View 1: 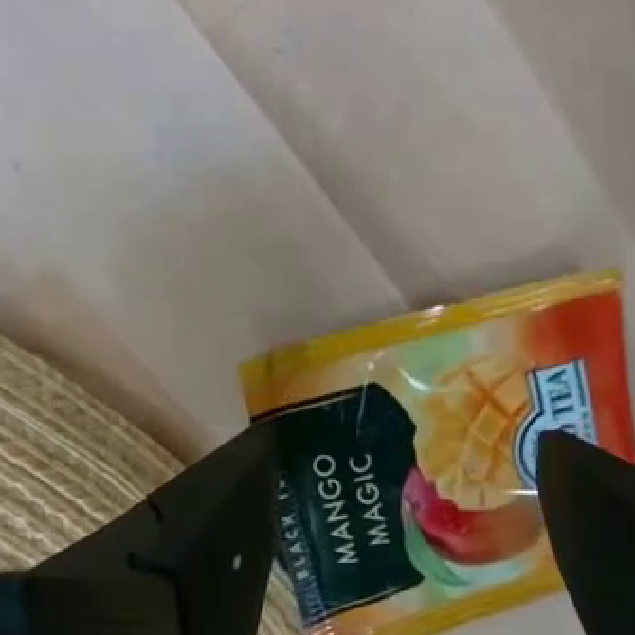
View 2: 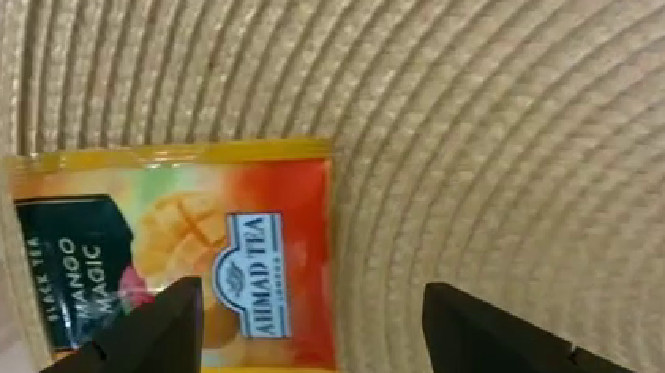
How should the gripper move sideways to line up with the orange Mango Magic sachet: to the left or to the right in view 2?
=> Left.
